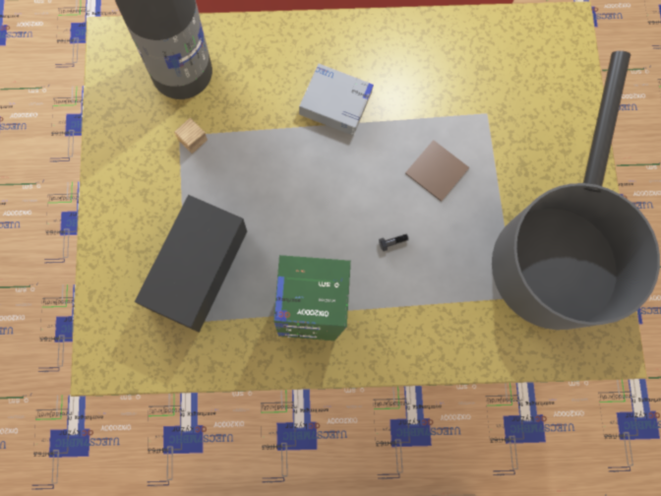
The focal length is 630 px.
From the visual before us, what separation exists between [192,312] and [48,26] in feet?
5.063

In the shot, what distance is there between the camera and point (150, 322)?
0.804 metres

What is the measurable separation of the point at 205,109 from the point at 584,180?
0.504 meters

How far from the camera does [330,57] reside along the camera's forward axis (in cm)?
89.9

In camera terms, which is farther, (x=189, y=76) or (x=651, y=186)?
(x=651, y=186)

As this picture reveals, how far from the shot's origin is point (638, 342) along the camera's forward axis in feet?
2.737

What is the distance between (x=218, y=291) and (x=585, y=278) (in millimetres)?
481

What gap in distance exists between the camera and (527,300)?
76.6 cm

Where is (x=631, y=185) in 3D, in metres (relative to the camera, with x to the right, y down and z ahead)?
(0.867, -0.180, 1.873)

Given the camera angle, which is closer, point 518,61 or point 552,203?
point 552,203

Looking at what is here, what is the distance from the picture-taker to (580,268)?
847mm

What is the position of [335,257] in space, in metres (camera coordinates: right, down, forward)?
(0.007, 0.012, 0.836)

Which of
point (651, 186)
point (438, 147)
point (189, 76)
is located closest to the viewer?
point (189, 76)

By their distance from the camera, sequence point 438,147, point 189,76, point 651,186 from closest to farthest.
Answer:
point 189,76, point 438,147, point 651,186

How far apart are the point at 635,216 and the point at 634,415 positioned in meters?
1.156

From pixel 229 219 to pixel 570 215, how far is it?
0.454 metres

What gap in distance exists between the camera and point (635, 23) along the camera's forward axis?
6.526 ft

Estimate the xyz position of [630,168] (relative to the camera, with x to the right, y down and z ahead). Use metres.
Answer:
(0.867, -0.230, 1.884)

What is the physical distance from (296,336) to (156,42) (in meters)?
0.389

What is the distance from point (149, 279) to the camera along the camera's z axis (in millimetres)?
747

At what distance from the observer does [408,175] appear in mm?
864

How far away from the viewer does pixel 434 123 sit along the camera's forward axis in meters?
0.885
